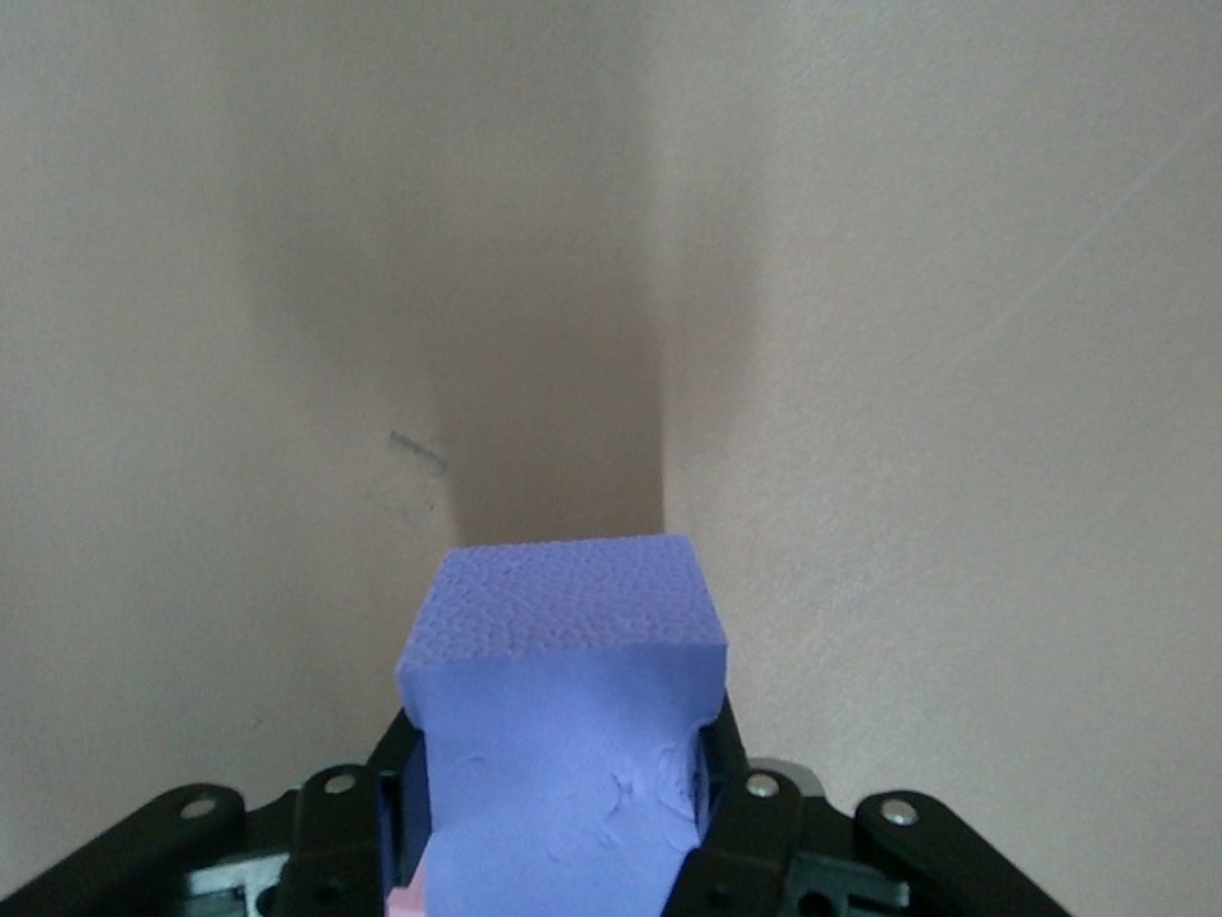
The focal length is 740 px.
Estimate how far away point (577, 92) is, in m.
0.198
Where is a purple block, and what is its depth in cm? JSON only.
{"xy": [562, 669], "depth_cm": 13.1}
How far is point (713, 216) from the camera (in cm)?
20.2
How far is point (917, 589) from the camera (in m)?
0.223
